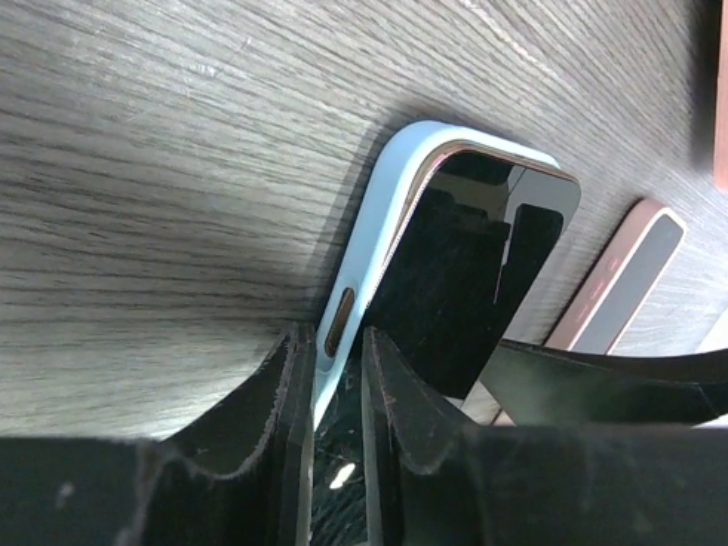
(1) Distance, the spot at pixel [576, 227] to the spot at pixel [702, 315] in inches? Leave out the unit.
Solution: 17.6
(2) Which is nearer to us in this shot, the spot at pixel [70, 416] or the spot at pixel [576, 227]?
Solution: spot at pixel [70, 416]
(3) Which lies at a shorter distance from the camera: the spot at pixel [294, 343] or the spot at pixel [52, 254]?
Solution: spot at pixel [52, 254]
(4) At what distance from the camera does the spot at pixel [17, 114] appear in inches? Leave out the unit.
Solution: 3.2
(5) Measure the spot at pixel [17, 114] to the spot at pixel [451, 295], straight line. Answer in inches. Leave out the unit.
Solution: 4.5
(6) How long would a straight line from the spot at pixel [70, 416] to the spot at pixel [52, 254] be in inches? Leave out the unit.
Solution: 1.5
